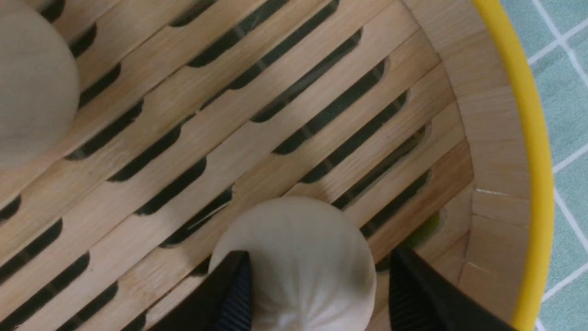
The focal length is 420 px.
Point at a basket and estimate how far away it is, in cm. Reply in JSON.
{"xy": [354, 104], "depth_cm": 16.1}
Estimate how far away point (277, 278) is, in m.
0.117
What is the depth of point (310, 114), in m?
0.158
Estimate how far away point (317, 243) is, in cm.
12.1
